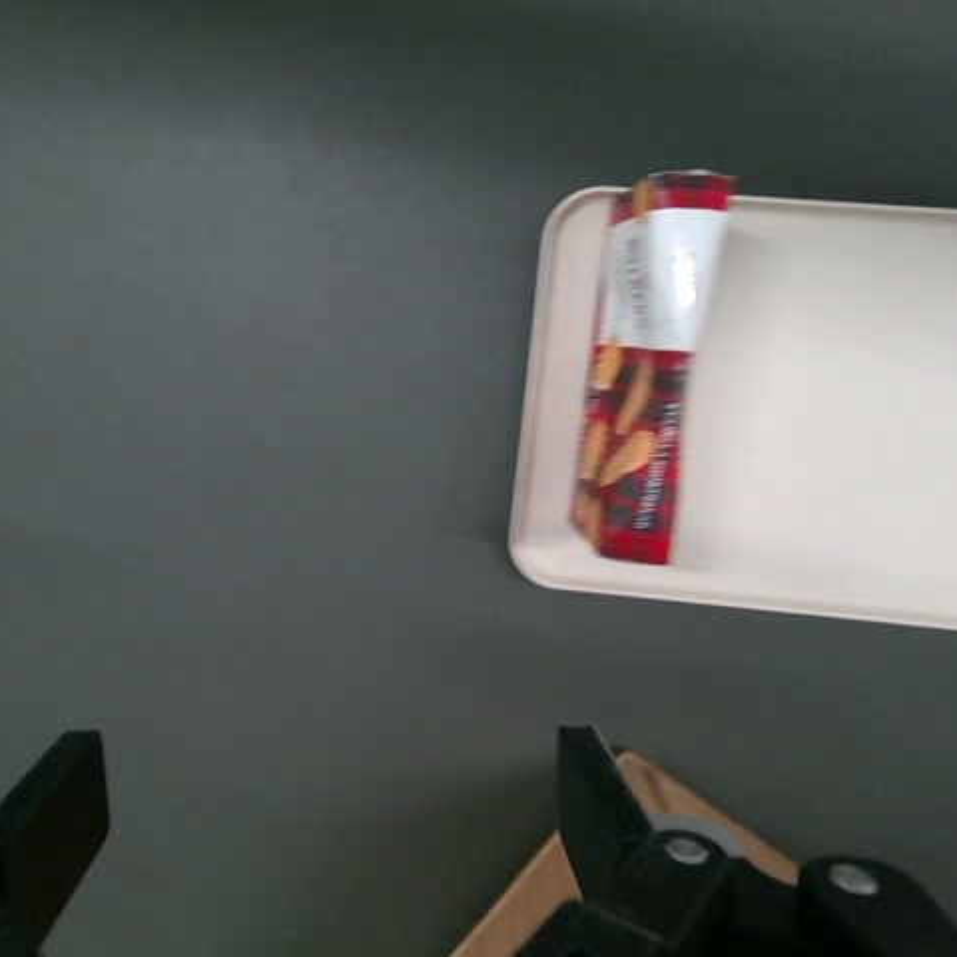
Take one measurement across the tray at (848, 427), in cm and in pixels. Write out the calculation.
Real size ≈ 26.6 cm
Opposite edges: (760, 606), (786, 200)
Size in pixels = √((786 − 760)² + (606 − 200)²) = 407 px
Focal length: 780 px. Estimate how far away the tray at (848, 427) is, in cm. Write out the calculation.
Depth = focal length × real size / size in pixels = 780 × 26.6 / 407 = 51.0 cm
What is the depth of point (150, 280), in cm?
53.4
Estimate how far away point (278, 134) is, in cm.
50.8
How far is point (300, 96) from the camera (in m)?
0.50
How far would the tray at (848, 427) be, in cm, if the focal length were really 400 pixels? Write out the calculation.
Depth = focal length × real size / size in pixels = 400 × 26.6 / 407 = 26.1 cm
